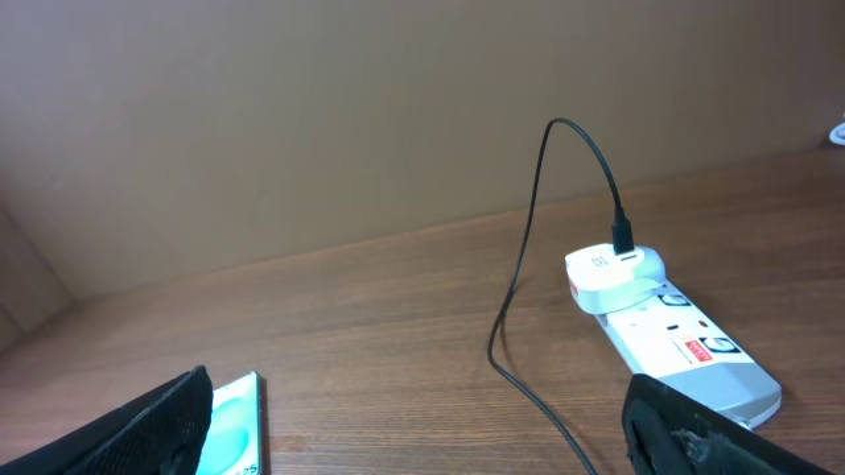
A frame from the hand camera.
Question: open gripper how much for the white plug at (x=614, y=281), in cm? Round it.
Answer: 7 centimeters

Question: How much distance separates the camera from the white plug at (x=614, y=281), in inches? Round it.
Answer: 13 inches

